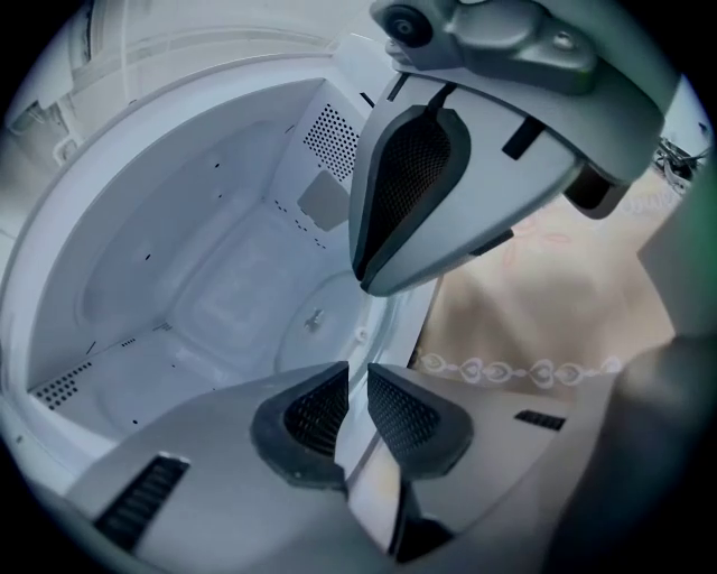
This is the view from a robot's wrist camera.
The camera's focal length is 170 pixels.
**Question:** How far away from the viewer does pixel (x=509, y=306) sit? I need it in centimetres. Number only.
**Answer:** 11.0

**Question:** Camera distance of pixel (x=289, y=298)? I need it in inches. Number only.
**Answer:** 12.6

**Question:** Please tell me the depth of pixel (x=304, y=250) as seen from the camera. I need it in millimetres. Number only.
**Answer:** 337

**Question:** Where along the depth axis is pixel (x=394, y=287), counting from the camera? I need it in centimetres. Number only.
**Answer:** 9.3

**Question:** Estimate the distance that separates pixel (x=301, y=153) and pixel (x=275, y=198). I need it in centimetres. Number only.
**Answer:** 12.7

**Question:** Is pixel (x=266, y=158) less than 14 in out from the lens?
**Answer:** yes

